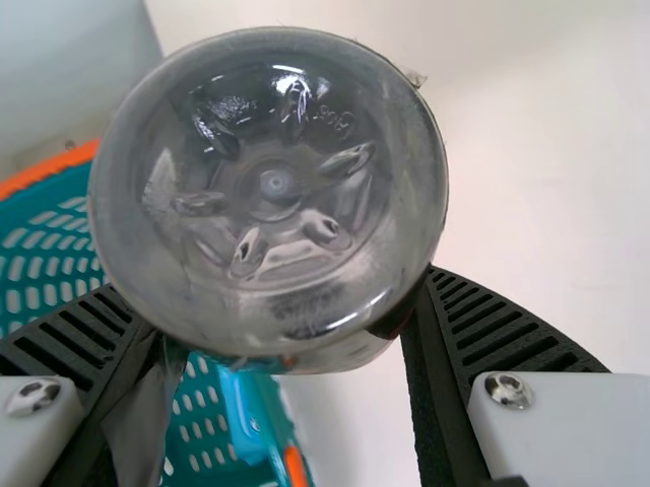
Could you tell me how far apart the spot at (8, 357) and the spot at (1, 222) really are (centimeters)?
My estimate is 34.8 centimeters.

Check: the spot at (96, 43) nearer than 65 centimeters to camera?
yes

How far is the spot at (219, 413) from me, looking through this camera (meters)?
That's 0.475 meters.

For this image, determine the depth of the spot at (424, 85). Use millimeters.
About 302 millimeters.

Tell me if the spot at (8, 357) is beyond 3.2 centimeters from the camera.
yes

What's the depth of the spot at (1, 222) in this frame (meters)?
It's 0.342 meters away.

